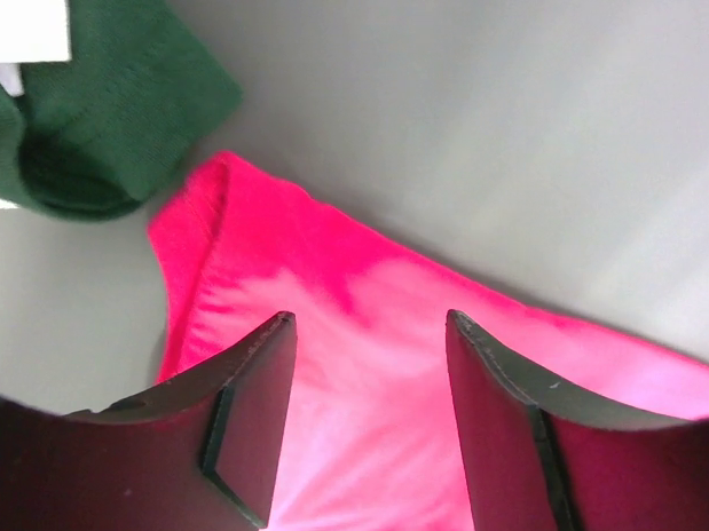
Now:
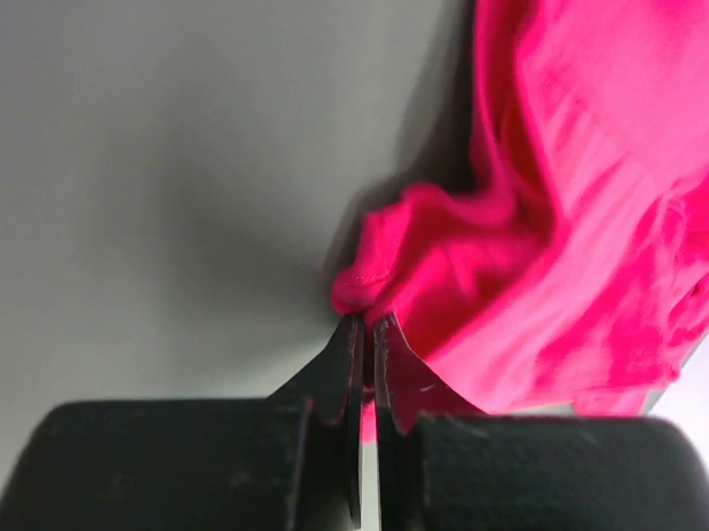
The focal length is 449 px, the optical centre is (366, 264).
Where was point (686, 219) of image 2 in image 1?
out of view
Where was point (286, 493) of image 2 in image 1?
on the gripper
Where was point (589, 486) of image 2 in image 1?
on the gripper
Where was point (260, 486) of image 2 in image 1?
on the gripper
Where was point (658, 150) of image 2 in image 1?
out of view
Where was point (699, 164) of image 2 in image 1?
out of view
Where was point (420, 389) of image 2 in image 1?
on the gripper
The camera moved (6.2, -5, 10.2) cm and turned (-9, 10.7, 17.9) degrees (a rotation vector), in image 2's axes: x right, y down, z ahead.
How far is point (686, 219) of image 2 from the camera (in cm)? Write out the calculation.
In image 1: out of view, so can't triangulate
Estimated depth ≈ 26.5 cm
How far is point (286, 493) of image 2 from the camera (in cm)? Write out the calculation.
In image 1: it moves with the camera, so can't triangulate
Estimated depth ≈ 3.3 cm
